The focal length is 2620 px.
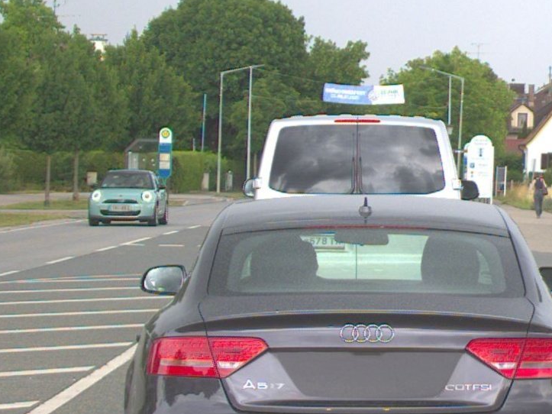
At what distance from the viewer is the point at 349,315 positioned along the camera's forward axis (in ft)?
29.4

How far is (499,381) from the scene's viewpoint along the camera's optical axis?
8955 mm

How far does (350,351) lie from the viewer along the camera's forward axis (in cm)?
905

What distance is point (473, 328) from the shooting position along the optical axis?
8953 millimetres

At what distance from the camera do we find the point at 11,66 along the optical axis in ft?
255

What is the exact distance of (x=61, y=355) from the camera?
822 inches

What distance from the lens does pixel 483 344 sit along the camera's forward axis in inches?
357

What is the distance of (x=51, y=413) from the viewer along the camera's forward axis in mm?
16038

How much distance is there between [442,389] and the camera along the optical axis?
9.05 meters

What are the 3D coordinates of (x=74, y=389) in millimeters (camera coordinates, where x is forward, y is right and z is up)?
(17782, -1359, -1219)
